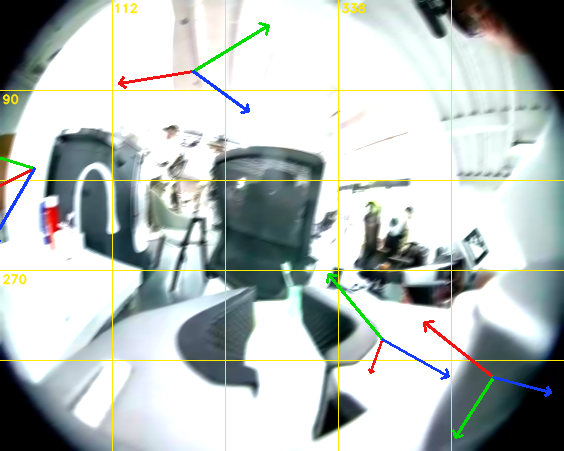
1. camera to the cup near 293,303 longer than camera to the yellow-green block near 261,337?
Yes
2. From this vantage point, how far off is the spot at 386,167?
The camera is 3.87m from the spot at 386,167.
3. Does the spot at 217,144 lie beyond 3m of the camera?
Yes
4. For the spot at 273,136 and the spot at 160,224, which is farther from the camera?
My answer is the spot at 273,136.
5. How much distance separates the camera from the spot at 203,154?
It's about 4.81m away.
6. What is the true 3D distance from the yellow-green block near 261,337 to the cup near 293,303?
roughly 0.13m
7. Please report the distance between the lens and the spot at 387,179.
Estimated at 3.77m.
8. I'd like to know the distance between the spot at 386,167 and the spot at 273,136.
Somewhere around 4.93m.
